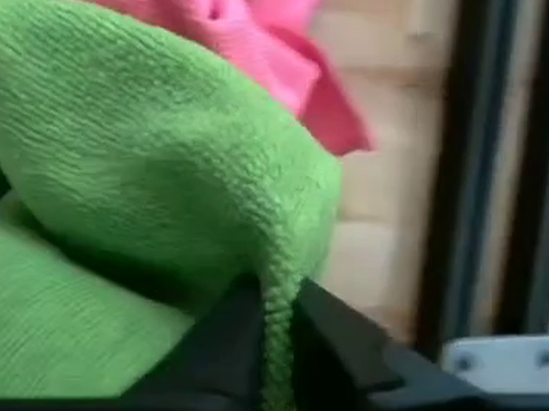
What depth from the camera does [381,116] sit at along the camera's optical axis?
0.838 ft

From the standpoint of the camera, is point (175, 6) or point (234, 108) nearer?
point (234, 108)

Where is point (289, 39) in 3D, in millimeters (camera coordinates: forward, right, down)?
(183, 5, -60)

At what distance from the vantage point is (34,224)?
11.7cm

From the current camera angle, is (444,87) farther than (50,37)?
Yes

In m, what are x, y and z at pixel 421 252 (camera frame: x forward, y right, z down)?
(0.270, 0.076, 0.025)

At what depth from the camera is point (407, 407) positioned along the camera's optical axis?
5.7 cm

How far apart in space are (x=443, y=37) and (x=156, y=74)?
0.204 m

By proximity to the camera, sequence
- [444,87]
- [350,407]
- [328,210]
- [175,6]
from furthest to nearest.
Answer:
[444,87] → [175,6] → [328,210] → [350,407]

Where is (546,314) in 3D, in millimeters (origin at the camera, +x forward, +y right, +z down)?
(304, 157, 63)

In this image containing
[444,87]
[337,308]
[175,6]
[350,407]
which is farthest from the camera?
[444,87]

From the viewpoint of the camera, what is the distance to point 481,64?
0.865 ft

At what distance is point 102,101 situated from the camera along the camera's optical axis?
10.5 cm

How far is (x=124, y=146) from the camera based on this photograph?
0.104 m

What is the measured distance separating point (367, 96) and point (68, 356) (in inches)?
7.65

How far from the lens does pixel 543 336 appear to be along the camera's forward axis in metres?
0.294

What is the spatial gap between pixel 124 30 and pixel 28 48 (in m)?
0.021

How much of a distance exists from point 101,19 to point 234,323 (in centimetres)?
7.2

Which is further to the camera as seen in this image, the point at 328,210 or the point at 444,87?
the point at 444,87

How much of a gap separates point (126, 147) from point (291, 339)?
52mm

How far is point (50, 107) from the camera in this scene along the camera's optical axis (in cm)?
10.4

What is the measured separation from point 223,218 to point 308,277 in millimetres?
21

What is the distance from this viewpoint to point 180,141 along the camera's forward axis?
99 millimetres
